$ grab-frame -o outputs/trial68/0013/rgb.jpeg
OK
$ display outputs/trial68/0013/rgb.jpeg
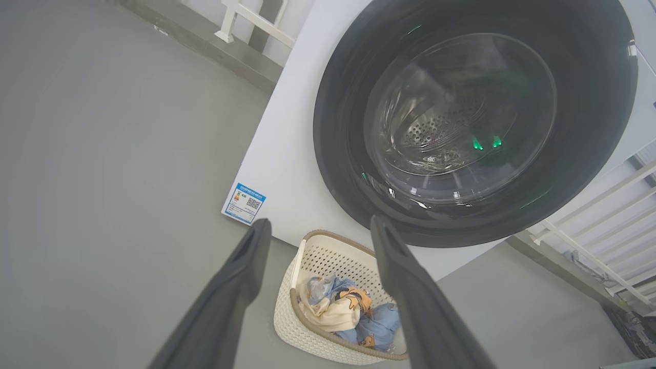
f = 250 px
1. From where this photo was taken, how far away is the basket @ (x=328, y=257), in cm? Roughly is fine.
60
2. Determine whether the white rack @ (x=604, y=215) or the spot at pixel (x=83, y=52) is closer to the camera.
spot at pixel (x=83, y=52)
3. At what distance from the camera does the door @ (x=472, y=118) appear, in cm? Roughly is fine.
45
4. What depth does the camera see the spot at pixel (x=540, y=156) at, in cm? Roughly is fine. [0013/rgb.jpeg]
42
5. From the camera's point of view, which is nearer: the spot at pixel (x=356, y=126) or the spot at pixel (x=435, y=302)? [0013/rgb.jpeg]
spot at pixel (x=435, y=302)
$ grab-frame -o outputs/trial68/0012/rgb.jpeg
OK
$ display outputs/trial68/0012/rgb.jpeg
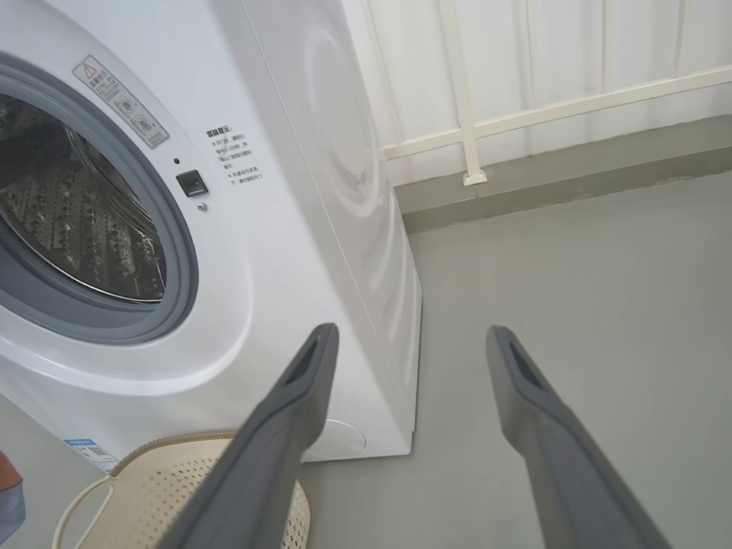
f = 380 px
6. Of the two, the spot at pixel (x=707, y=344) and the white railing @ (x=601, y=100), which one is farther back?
white railing @ (x=601, y=100)
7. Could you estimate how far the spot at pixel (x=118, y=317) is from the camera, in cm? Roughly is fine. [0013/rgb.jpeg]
37
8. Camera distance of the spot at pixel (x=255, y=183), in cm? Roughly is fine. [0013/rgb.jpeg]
51
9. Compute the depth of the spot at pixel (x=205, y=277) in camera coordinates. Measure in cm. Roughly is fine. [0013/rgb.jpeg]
48
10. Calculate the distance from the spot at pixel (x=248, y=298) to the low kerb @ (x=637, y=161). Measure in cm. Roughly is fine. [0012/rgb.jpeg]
103
